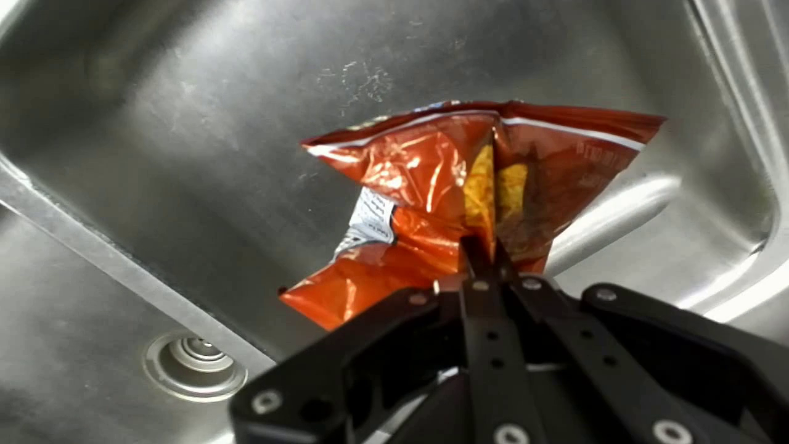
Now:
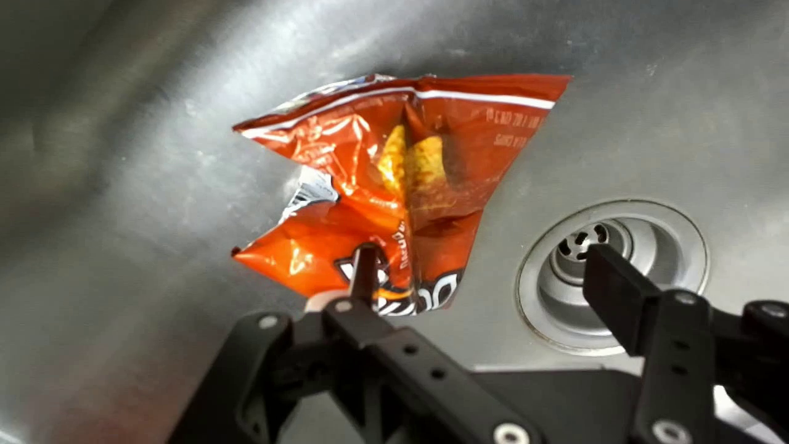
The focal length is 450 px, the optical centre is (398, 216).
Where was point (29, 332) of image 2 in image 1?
[87, 176]
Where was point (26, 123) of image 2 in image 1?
[79, 56]
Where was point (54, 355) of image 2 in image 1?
[101, 190]
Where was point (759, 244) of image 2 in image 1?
hidden
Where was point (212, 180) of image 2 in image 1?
[192, 101]
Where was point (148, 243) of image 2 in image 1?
[150, 141]
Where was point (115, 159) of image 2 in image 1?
[130, 84]
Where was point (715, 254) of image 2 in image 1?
hidden
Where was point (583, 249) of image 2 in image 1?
hidden
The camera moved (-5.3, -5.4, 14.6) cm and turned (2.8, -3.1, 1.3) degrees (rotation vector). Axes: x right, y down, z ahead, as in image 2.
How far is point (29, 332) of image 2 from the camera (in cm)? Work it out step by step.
In image 1: (87, 176)
Lens distortion: small
Corrected for the turn = (87, 176) rotated by (-2.8, 3.1, -1.3) degrees = (122, 206)
Shift in y = 206 - 332 = -126 px
Pixels from centre = 206 - 216 = -10 px
Depth = (focal length * move down - pixels from centre * move ahead) / shift = (450 * (-5.4) - (-10) * 14.6) / (-126) = (-2430 - (-146)) / (-126) = -2284 / (-126) = 18.1 cm
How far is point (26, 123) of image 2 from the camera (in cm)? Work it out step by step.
In image 1: (79, 56)
Lens distortion: small
Corrected for the turn = (79, 56) rotated by (-2.8, 3.1, -1.3) degrees = (116, 92)
Shift in x = 116 - 26 = 90 px
Pixels from centre = 116 - 398 = -282 px
Depth = (focal length * move right - pixels from centre * move ahead) / shift = (450 * (-5.3) - (-282) * 14.6) / 90 = (-2385 - (-4117.2)) / 90 = 1732.2 / 90 = 19.2 cm
